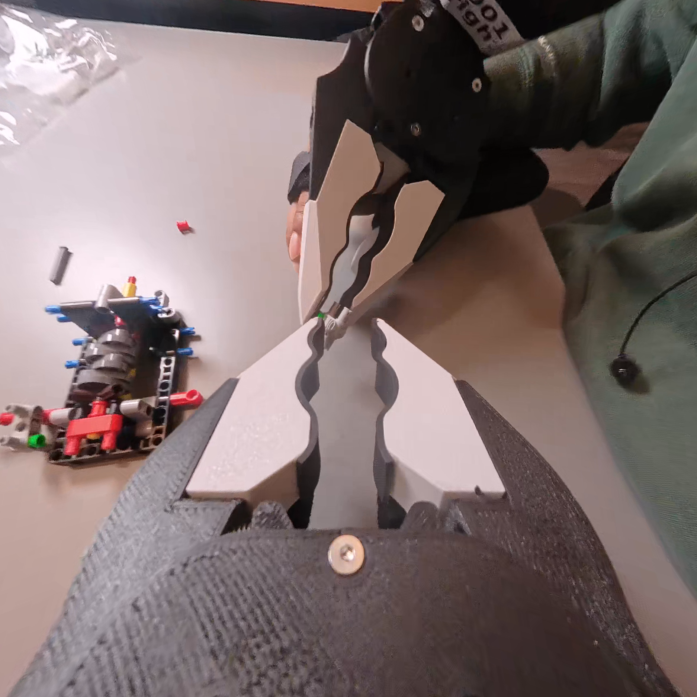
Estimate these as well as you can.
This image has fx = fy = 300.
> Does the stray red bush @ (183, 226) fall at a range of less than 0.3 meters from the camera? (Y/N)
Y.
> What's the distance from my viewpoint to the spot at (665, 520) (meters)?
0.156 meters.
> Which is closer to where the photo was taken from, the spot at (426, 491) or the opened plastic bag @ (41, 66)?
The spot at (426, 491).
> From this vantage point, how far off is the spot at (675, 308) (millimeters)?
158 millimeters.
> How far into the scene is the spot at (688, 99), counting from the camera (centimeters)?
16.9 centimeters.
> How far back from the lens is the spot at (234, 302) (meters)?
0.219 meters.
